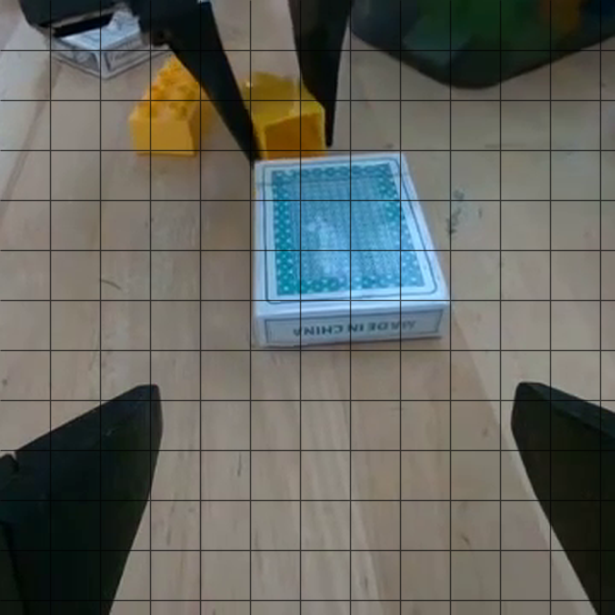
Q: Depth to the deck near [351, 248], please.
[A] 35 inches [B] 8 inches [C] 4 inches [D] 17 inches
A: [B] 8 inches
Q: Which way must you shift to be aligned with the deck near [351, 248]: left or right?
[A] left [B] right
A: [B] right
